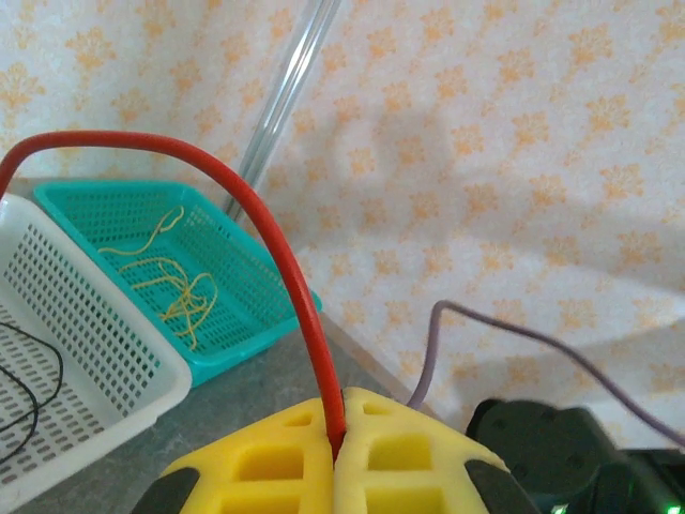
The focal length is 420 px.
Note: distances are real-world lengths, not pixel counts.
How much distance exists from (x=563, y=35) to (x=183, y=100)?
56.1cm

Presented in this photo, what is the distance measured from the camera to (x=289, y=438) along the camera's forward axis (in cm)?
7.1

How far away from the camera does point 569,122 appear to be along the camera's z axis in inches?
23.20

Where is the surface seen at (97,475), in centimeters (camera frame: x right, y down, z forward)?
(-22.9, 20.8, 39.8)

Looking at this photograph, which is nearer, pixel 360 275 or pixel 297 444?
pixel 297 444

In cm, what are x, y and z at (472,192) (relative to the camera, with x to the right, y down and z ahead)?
(21.5, -10.5, 66.9)

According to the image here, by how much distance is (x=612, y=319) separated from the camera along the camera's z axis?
0.601m

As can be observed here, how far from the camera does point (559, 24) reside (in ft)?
1.894

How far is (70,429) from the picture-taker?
0.413m

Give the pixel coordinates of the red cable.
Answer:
(108, 138)

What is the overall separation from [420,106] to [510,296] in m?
0.339

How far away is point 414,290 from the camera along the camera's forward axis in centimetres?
74.4

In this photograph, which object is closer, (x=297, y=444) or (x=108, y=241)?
(x=297, y=444)

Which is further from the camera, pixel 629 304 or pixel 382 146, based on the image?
pixel 382 146

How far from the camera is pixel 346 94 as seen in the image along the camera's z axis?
0.748 metres

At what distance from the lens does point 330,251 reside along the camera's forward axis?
0.815 meters

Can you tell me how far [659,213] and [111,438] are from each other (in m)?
0.678

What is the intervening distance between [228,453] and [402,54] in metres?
0.733
